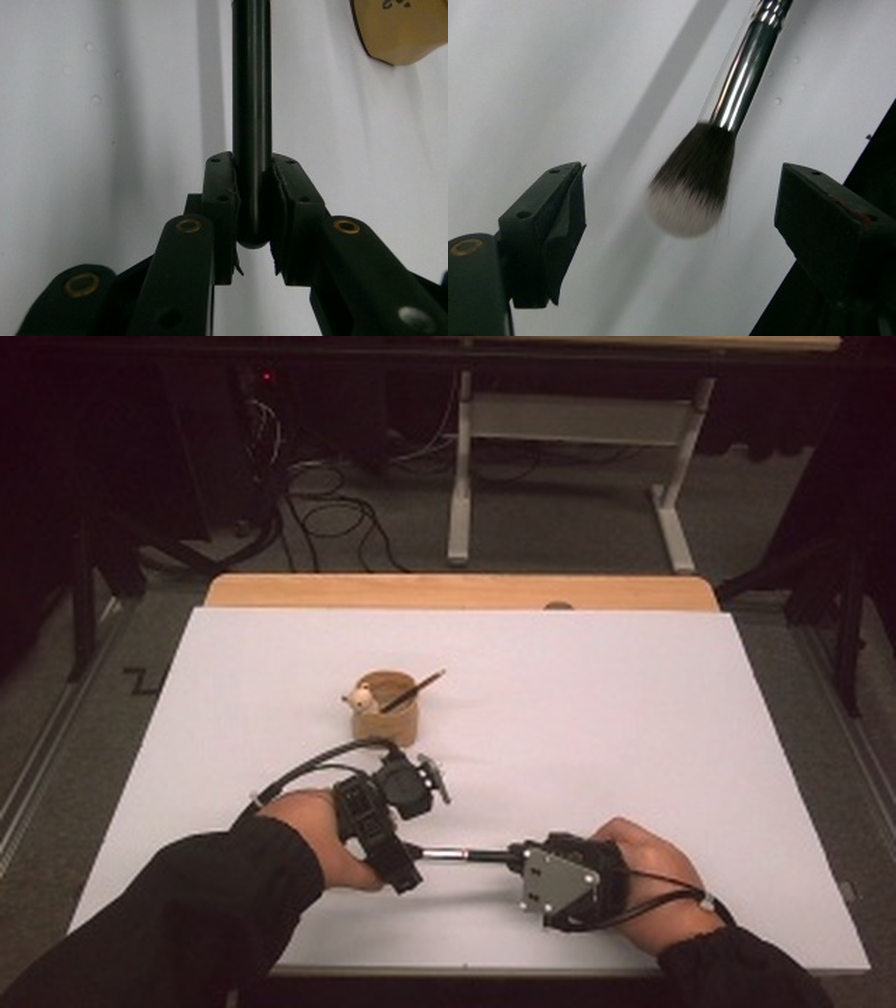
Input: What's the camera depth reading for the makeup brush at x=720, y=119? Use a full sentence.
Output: Measured from the camera, the makeup brush at x=720, y=119 is 159 mm away.
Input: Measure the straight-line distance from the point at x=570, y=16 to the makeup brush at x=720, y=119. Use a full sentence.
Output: Taking depth into account, the point at x=570, y=16 and the makeup brush at x=720, y=119 are 90 mm apart.
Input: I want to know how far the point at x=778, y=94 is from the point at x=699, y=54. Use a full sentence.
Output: Going straight from the point at x=778, y=94 to the point at x=699, y=54 covers 47 mm.
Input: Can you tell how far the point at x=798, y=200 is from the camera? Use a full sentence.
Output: From where the picture was taken, the point at x=798, y=200 is about 91 mm away.
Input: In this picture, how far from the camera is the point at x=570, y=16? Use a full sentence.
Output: In camera coordinates, the point at x=570, y=16 has a depth of 144 mm.
